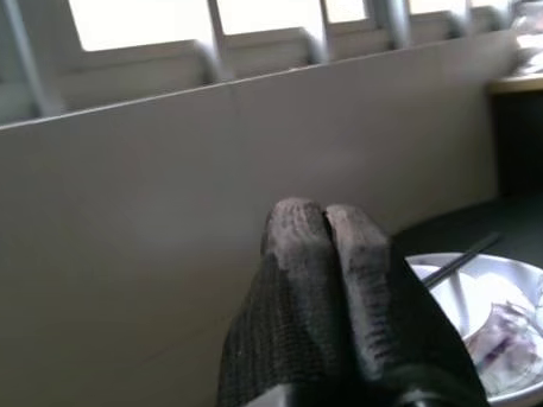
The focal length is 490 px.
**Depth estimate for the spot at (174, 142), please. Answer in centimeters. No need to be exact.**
Approx. 45 cm.

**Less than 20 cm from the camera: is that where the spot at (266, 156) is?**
Nope.

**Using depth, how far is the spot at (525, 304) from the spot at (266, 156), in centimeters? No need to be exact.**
Approx. 28 cm.

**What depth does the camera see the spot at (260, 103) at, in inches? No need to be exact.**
Approx. 20 in.

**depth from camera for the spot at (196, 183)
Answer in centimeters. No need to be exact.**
Approx. 46 cm.

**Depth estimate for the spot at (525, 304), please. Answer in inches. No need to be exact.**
Approx. 15 in.

